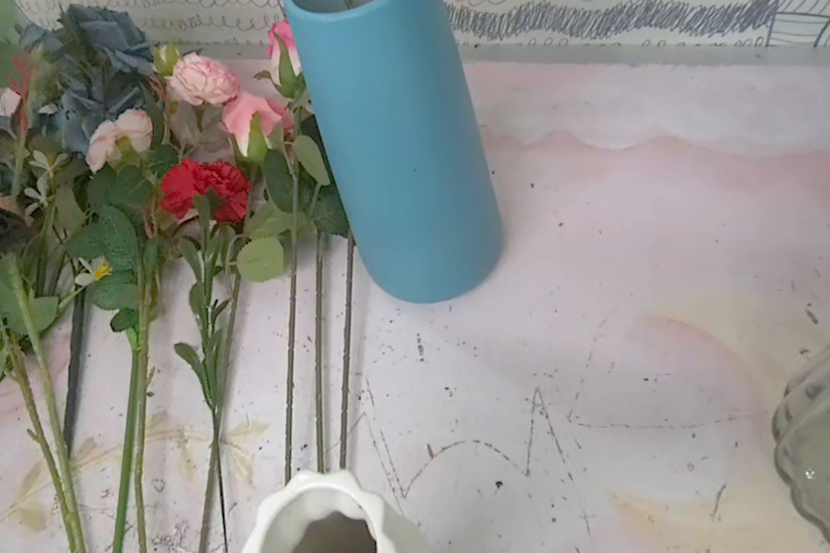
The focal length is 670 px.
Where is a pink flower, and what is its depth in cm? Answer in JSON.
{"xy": [205, 81], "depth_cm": 54.5}
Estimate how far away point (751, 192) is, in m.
0.427
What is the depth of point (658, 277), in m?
0.417
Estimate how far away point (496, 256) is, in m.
0.445
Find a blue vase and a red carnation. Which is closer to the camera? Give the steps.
Blue vase: at (382, 69), depth ≈ 31.4 cm
Red carnation: at (217, 181), depth ≈ 50.7 cm
Depths: 31.4 < 50.7
Closer to the camera: blue vase
